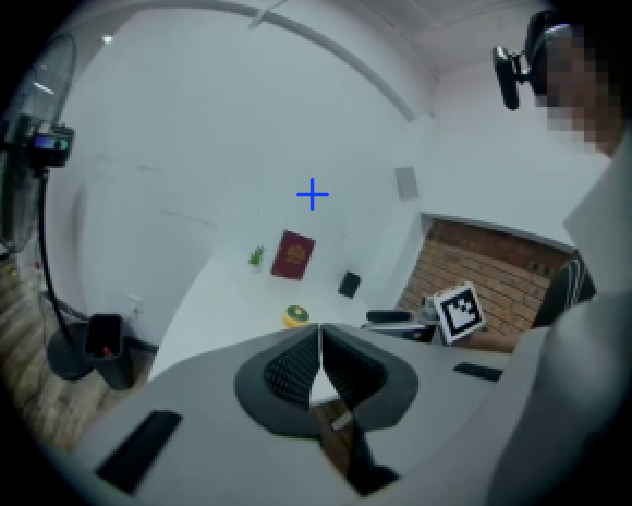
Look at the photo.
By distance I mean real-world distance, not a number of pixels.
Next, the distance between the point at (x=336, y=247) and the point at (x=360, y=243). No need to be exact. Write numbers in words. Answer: seventeen centimetres
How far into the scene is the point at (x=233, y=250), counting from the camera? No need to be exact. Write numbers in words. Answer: sixty-one centimetres
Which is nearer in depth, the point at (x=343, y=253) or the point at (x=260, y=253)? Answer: the point at (x=260, y=253)
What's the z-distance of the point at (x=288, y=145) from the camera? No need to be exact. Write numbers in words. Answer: fifty-eight centimetres
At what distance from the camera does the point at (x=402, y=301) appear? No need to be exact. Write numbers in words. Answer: ninety-five centimetres
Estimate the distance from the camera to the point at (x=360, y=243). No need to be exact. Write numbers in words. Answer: ninety centimetres
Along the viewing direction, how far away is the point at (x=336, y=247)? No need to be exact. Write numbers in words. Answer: eighty-three centimetres
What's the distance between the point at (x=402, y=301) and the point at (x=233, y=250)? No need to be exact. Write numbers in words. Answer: one hundred eleven centimetres
